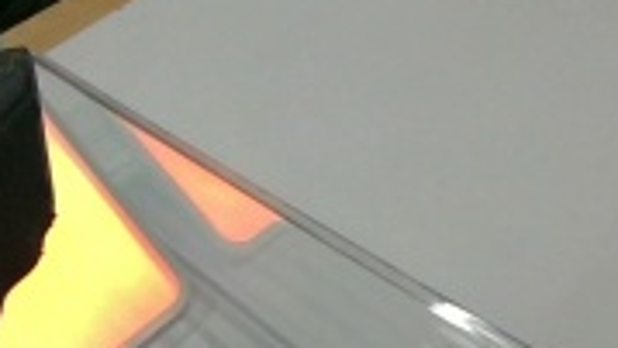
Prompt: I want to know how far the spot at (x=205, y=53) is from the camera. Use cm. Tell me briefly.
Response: Roughly 41.5 cm from the viewpoint.

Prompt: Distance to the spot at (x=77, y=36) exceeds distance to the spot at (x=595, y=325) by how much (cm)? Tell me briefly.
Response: Just about 22.1 cm.

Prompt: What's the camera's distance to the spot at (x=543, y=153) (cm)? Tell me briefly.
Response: Approximately 30.3 cm.

